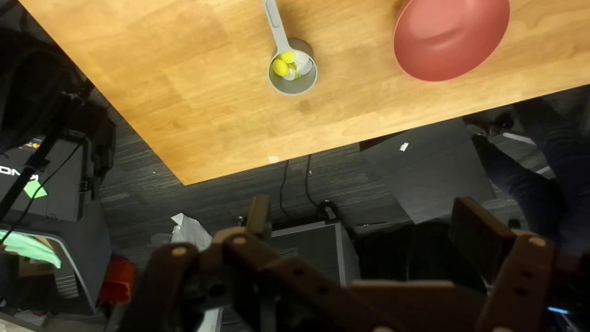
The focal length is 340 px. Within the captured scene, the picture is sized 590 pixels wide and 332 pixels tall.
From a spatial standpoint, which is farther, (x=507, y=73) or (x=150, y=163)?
(x=150, y=163)

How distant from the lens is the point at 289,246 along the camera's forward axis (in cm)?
210.2

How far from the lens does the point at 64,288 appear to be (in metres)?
2.08

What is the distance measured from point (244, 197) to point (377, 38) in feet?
5.43

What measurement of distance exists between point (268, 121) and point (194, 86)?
0.17 meters

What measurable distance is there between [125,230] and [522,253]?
2.71 metres

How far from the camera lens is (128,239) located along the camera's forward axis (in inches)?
99.49

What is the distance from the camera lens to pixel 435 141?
1.09m

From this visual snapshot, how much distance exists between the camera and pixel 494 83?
65.2 cm

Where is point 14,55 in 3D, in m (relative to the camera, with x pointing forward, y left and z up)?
(1.267, 1.052, 0.419)

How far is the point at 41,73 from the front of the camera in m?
1.32

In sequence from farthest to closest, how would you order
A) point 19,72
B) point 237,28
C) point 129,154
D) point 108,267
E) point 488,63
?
point 108,267 → point 129,154 → point 19,72 → point 488,63 → point 237,28

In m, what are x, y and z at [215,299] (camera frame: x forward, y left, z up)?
(0.114, 0.028, -0.045)

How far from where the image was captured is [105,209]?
226.2cm

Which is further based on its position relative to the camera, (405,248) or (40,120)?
(405,248)

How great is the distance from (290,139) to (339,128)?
0.362 feet

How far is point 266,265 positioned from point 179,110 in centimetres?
67.6

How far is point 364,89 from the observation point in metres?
0.67

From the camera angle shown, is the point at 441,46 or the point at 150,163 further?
the point at 150,163

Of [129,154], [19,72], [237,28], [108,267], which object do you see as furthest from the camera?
[108,267]

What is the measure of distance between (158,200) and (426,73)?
78.23 inches

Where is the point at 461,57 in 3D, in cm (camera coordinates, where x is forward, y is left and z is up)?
(57.4, -27.9, 18.6)

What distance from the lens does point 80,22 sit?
58.3cm
